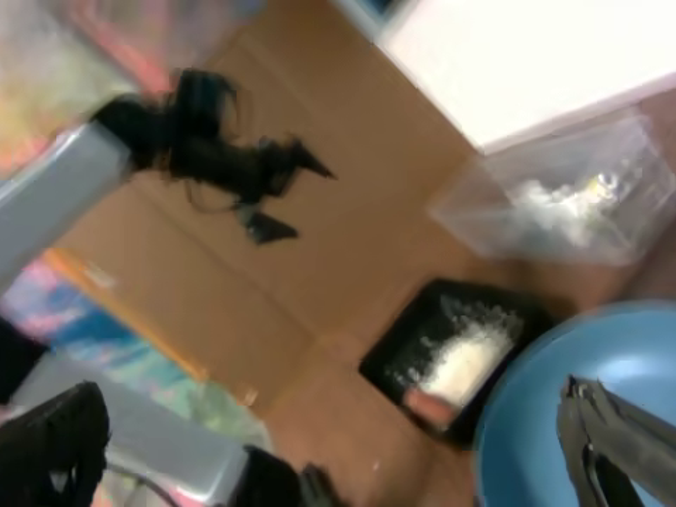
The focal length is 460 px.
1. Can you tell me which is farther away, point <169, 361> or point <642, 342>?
point <169, 361>
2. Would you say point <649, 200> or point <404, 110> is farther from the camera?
point <404, 110>
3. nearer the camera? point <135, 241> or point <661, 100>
point <661, 100>
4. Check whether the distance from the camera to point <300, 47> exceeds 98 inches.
No
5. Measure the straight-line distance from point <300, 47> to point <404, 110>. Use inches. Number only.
11.2
